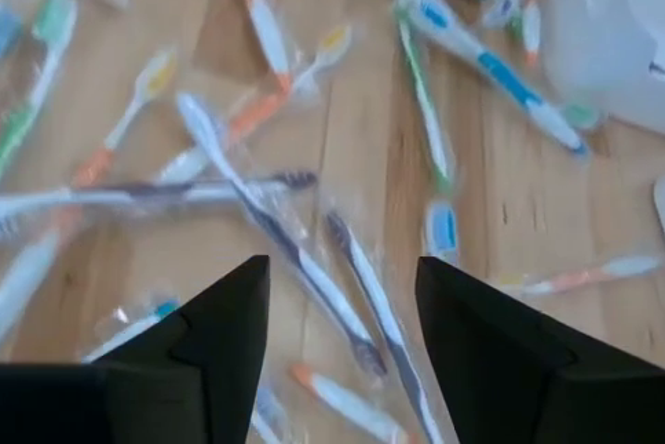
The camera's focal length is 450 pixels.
Prompt: Suppose the robot spins its wrist half a turn around the camera's viewing axis. Would the green toothbrush at pixel (x=58, y=11) then appear right or left of the blue-and-white toothbrush at pixel (x=434, y=21)?
Response: right

Prompt: Which edge of the green toothbrush at pixel (x=58, y=11), left or right as the camera sees it, should a person grab to hold it at the end nearest the gripper?
Response: right

